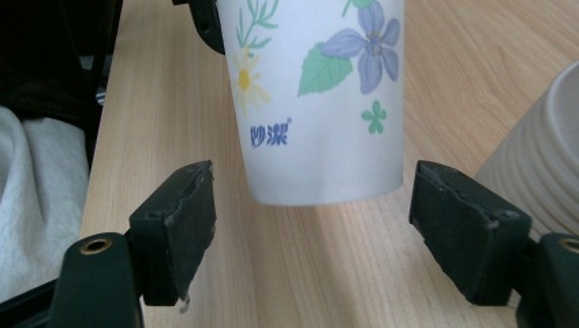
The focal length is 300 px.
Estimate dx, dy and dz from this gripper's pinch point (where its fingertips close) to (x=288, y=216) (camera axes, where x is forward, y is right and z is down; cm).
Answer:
(8.0, -0.9, 2.8)

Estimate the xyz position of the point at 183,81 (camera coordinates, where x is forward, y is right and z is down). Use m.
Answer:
(0.276, -0.098, -0.077)

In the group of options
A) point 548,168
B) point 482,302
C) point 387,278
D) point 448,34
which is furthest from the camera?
point 448,34

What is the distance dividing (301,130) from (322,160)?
11 millimetres

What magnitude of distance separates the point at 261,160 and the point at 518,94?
0.753 feet

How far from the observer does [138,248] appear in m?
0.067

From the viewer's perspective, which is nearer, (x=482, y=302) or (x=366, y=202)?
(x=482, y=302)

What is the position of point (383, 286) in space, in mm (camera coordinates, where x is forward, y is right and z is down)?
(163, 52, 68)

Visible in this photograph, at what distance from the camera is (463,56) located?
25.0cm

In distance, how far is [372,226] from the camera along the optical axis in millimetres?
182

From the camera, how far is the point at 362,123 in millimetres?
85

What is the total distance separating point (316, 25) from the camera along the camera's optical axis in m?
0.078

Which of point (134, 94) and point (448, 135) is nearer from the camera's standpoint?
point (448, 135)

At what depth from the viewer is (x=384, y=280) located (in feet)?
0.540

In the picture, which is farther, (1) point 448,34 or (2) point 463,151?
(1) point 448,34

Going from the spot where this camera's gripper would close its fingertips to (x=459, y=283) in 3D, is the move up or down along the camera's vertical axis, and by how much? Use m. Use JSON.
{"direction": "down", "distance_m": 0.024}

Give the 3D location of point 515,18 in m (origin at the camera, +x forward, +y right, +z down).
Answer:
(0.269, 0.207, -0.132)

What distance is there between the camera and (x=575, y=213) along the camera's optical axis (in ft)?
0.290

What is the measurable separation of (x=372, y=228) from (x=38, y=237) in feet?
0.709

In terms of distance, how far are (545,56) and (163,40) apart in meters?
0.354

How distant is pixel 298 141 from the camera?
0.281ft

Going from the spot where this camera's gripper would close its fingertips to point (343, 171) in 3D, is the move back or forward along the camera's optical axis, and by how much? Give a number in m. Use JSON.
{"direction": "back", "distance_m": 0.026}

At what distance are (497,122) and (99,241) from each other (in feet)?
0.808

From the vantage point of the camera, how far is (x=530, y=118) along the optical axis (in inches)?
4.14

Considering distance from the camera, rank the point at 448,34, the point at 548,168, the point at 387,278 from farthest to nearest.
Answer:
1. the point at 448,34
2. the point at 387,278
3. the point at 548,168

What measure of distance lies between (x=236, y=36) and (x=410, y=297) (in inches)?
6.05

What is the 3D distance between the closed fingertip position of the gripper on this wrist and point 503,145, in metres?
0.082
